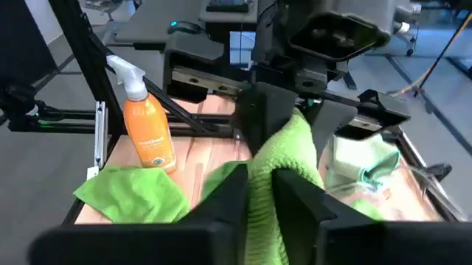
What's the z-distance of the orange spray bottle located at (143, 112) from the camera? Give it in millimeters. Number only. Answer: 431
How far off is the green towel located at (133, 193) from the hand's fingertips? Give it in millimeters. Number only. Answer: 425
sideways offset the orange spray bottle located at (143, 112) vs gripper
Give it in millimeters. Answer: 187 left
